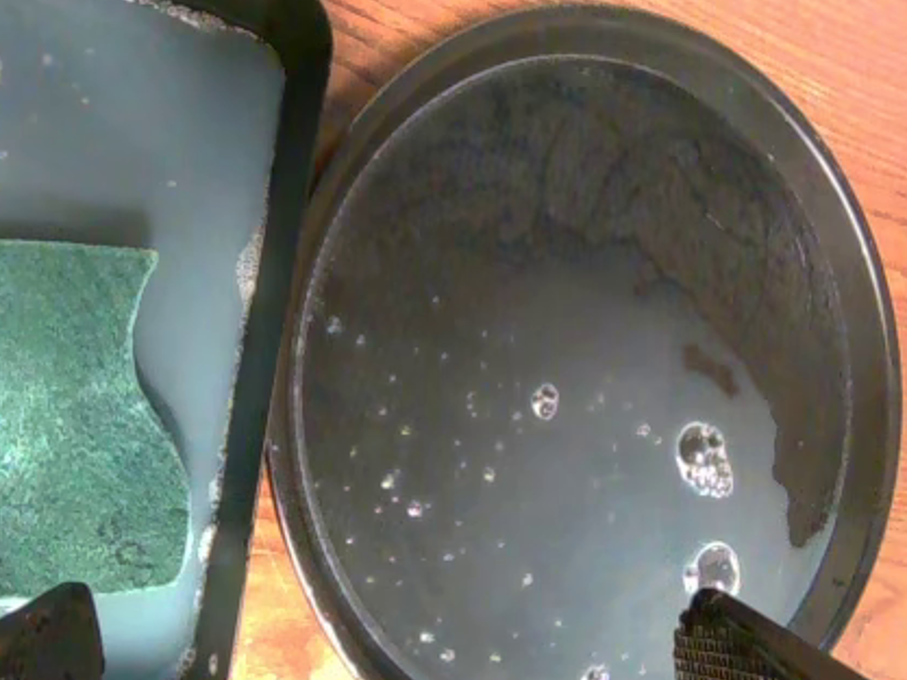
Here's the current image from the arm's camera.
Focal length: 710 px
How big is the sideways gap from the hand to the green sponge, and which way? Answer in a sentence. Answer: Compared with the fingertips, the green sponge sits off to the side by 126 millimeters to the left.
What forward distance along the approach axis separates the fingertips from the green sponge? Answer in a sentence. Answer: The gripper's remaining advance to be level with the green sponge is 152 millimeters.
